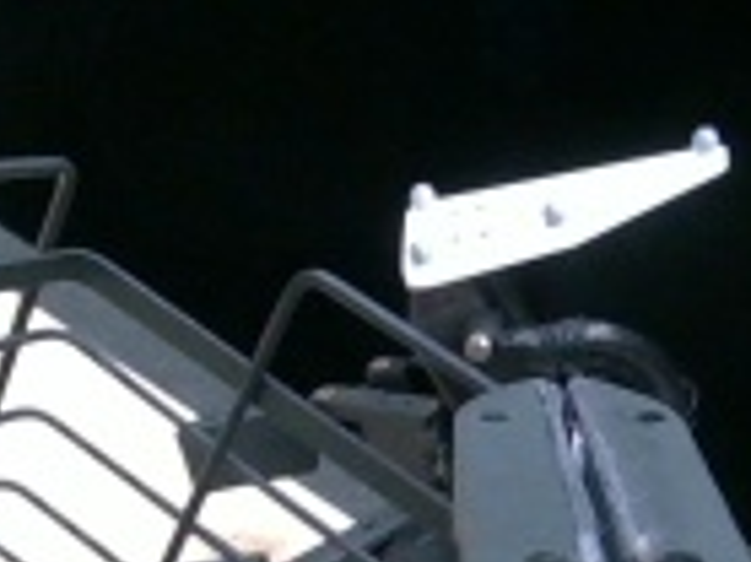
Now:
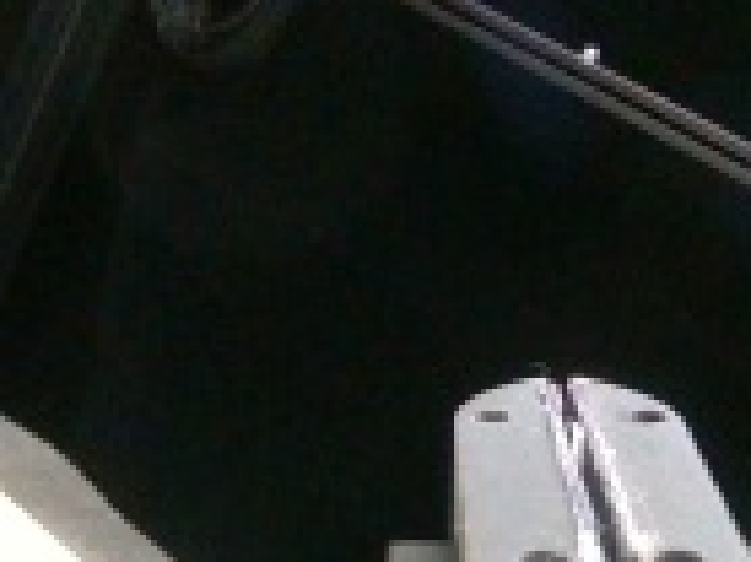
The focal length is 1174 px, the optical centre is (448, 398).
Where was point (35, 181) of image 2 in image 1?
out of view
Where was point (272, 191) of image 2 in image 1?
out of view
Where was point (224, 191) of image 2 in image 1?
out of view
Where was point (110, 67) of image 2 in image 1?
out of view
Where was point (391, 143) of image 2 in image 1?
out of view
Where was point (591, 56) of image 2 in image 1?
out of view
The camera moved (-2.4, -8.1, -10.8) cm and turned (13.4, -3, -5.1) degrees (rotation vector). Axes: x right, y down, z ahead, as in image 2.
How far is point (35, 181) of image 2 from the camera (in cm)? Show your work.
Same point in image 1: out of view, so can't triangulate
Estimated depth ≈ 158.7 cm
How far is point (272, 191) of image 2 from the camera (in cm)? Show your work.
Same point in image 1: out of view, so can't triangulate
Estimated depth ≈ 153.1 cm
